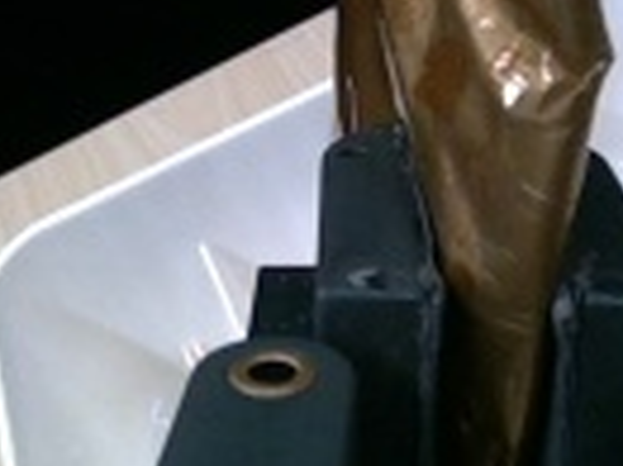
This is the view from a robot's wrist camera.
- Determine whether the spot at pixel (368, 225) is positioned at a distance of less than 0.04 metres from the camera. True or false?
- false
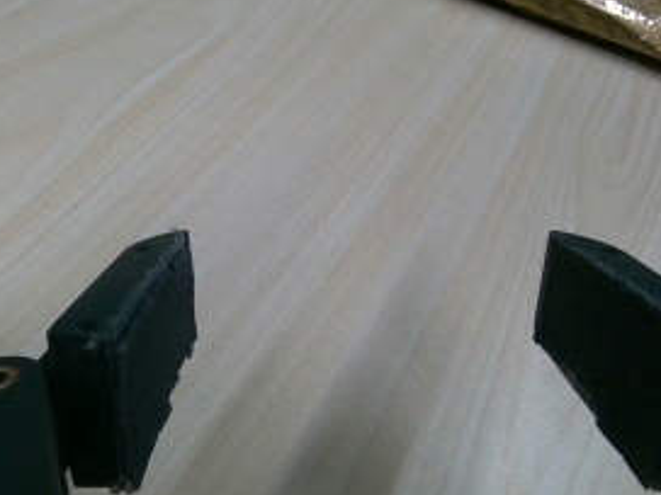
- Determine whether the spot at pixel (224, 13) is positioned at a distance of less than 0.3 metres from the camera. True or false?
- true
